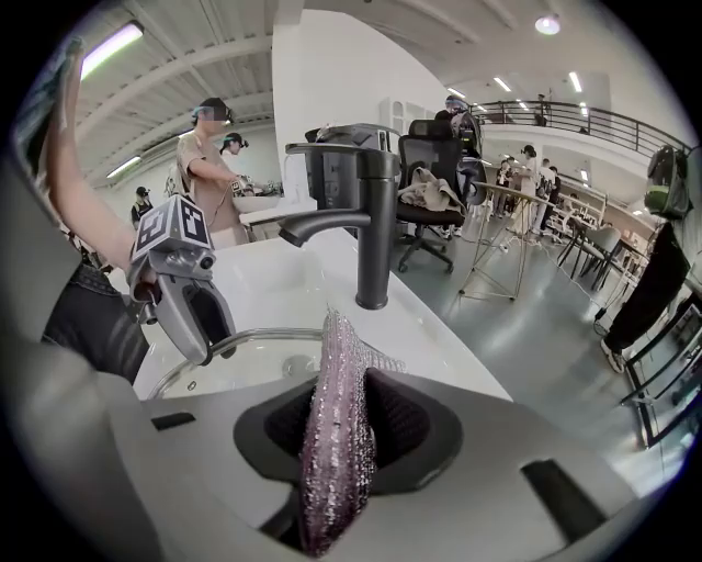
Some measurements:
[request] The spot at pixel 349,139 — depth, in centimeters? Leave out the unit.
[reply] 98.3
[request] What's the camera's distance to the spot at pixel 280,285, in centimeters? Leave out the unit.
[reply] 41.0
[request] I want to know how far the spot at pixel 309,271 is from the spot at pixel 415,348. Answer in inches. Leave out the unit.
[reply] 12.5
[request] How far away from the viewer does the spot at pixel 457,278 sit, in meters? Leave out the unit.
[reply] 1.110
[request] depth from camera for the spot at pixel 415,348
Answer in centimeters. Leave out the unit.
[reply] 16.3
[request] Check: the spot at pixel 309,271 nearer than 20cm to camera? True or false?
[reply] False.
